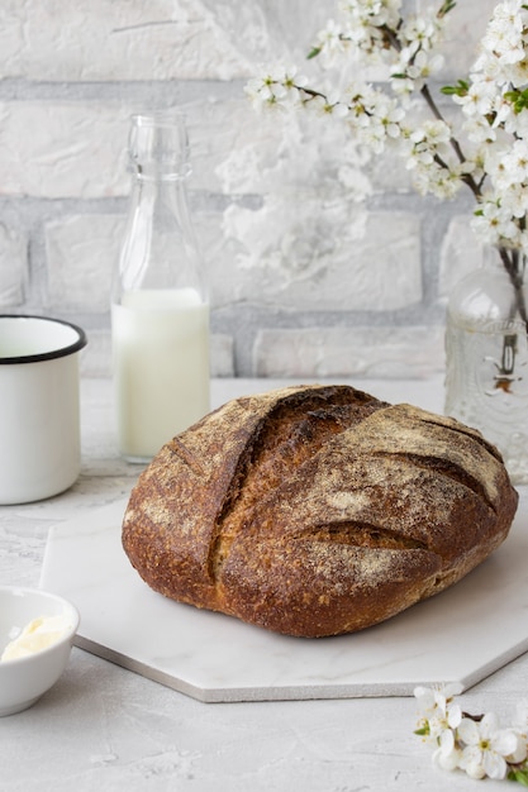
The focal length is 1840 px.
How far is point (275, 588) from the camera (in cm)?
94.8
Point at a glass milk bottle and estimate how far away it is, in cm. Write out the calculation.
Position in the image: (160, 297)
Endpoints: (147, 459), (160, 115)
Size in the image = sqrt((160 - 147)^2 + (459 - 115)^2) = 344 px
True size ≈ 23.0 cm
Depth = focal length * true size / size in the image = 1840 * 23.0 / 344 = 123.0 cm
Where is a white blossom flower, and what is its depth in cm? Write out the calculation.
Position in the image: (485, 747)
Endpoints: (484, 715), (491, 777)
Size in the image = sqrt((491 - 484)^2 + (777 - 715)^2) = 62 px
True size ≈ 2.9 cm
Depth = focal length * true size / size in the image = 1840 * 2.9 / 62 = 86.1 cm
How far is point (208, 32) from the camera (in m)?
1.361
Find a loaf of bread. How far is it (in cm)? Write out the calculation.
Position in the image: (315, 511)
Endpoints: (125, 526), (517, 496)
Size in the image = sqrt((517 - 125)^2 + (526 - 496)^2) = 393 px
True size ≈ 21.0 cm
Depth = focal length * true size / size in the image = 1840 * 21.0 / 393 = 98.3 cm
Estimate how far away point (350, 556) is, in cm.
95.2
